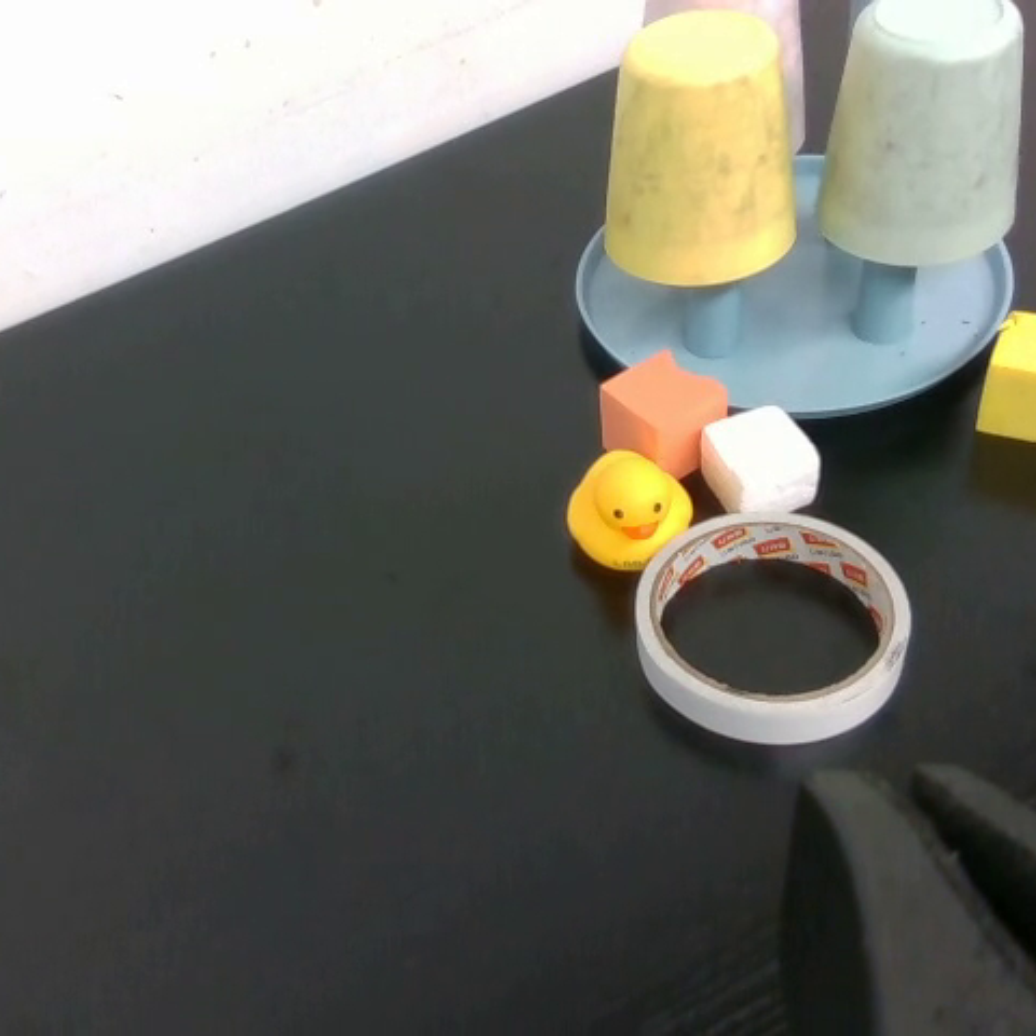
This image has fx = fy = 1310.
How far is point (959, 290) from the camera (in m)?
0.579
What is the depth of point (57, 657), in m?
0.517
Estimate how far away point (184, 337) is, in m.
0.648
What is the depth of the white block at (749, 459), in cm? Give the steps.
Actual size ~ 4.3 cm
Opposite edges: (702, 461), (818, 457)
Apparent size = sqrt((818 - 702)**2 + (461 - 457)**2) = 116 px
Depth = focal length * actual size / apparent size = 1310 * 4.3 / 116 = 48.6 cm
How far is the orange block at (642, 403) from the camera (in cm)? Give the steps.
Actual size ~ 4.4 cm
Opposite edges: (605, 383), (700, 434)
Apparent size = sqrt((700 - 605)**2 + (434 - 383)**2) = 108 px
Depth = focal length * actual size / apparent size = 1310 * 4.4 / 108 = 53.4 cm
